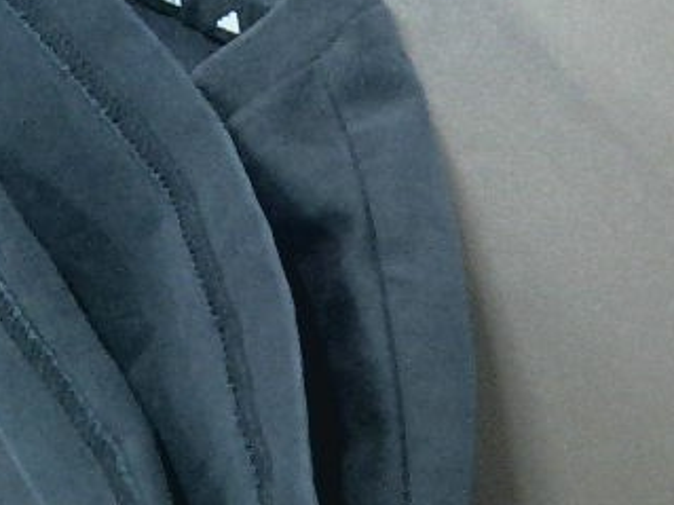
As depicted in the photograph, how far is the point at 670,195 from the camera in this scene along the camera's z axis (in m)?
0.20

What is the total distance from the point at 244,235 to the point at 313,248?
0.049 feet

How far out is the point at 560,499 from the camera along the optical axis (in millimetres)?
200

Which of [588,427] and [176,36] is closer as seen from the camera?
[588,427]

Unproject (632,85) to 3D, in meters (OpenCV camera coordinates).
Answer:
(0.060, -0.034, 0.208)

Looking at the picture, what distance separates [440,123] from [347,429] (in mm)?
69

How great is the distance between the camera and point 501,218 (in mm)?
209

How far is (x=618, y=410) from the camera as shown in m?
0.20

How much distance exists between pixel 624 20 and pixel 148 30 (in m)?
0.10

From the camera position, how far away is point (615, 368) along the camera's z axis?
0.660ft

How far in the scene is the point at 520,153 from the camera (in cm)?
21.0

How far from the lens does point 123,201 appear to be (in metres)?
0.21

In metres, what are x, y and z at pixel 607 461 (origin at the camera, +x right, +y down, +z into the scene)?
(0.054, 0.042, 0.199)

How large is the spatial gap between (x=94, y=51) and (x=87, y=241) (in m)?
0.04

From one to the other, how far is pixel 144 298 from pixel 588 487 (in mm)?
100

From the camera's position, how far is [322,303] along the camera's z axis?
20.4 centimetres

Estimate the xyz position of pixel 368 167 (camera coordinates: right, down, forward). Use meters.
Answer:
(0.007, -0.018, 0.208)

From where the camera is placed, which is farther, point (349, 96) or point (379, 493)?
point (349, 96)

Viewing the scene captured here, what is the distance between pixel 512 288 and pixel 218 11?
0.293ft

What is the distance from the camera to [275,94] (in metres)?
0.21
